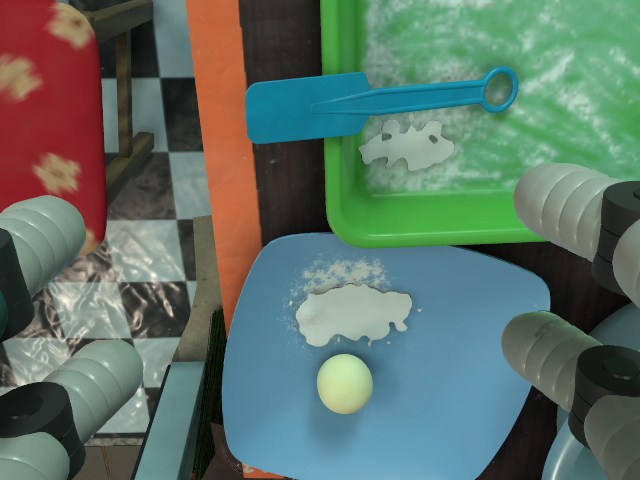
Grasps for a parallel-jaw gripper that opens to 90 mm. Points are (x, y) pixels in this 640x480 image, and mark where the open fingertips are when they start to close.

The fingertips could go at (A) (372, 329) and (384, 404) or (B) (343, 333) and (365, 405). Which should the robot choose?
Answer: B

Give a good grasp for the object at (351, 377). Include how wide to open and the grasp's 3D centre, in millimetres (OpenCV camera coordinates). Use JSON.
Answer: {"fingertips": [[303, 376], [383, 370]], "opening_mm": 68, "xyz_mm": [20, 112, 504]}

